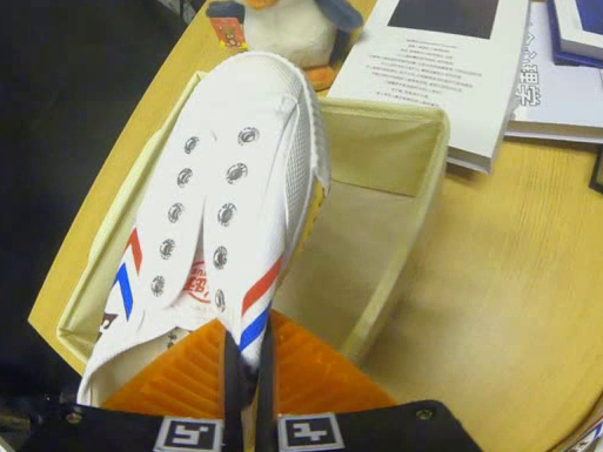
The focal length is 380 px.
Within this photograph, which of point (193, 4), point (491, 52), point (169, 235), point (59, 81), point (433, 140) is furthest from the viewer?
point (193, 4)

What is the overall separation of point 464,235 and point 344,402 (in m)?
0.285

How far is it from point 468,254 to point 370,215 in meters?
0.103

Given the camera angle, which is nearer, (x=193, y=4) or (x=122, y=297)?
(x=122, y=297)

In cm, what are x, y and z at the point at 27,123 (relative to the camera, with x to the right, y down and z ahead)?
(-60.6, -23.9, 67.1)

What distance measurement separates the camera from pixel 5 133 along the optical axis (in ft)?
2.089

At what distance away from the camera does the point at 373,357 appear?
337 millimetres

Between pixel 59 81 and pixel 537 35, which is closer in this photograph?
pixel 537 35

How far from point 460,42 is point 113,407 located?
15.10 inches

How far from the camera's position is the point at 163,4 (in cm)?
80.4

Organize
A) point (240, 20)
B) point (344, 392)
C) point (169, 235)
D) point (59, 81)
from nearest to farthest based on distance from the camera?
point (344, 392)
point (169, 235)
point (240, 20)
point (59, 81)

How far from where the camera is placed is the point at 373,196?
365mm

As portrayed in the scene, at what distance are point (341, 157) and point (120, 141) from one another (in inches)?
15.10

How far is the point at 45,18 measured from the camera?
572 mm

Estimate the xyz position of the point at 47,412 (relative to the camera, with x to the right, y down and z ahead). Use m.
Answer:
(-0.055, 0.054, 0.065)

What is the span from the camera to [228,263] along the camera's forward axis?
0.133 m

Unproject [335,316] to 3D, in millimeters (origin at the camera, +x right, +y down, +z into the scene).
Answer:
(33, 97, 352)

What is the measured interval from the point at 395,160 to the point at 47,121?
0.801m

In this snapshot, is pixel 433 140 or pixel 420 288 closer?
pixel 433 140

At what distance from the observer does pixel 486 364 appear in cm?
30.0

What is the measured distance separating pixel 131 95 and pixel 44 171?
315 mm

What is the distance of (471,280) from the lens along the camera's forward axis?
12.89 inches

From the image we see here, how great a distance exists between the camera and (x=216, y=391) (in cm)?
9.8
